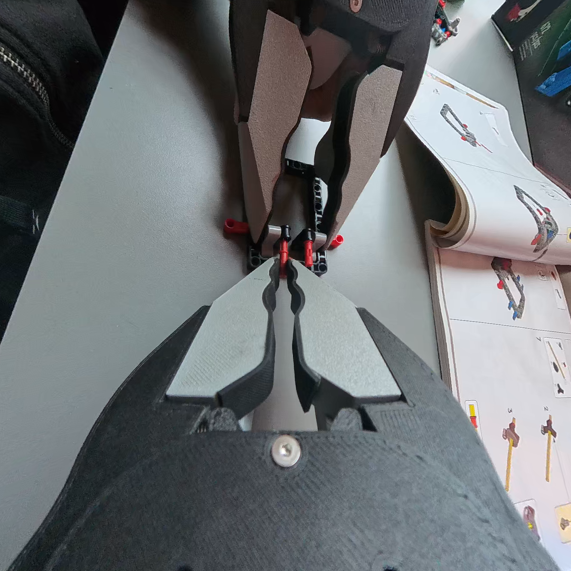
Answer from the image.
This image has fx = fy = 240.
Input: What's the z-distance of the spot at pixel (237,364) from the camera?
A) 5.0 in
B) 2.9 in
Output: B
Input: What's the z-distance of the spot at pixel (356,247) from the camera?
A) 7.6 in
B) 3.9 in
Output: A
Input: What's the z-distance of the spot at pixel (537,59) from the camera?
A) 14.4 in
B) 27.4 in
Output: A
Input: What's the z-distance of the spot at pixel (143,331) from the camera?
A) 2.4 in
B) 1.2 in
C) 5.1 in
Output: C
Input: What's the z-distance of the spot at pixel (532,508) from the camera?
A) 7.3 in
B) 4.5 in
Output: A
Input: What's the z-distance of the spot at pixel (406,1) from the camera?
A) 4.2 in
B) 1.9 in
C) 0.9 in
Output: A
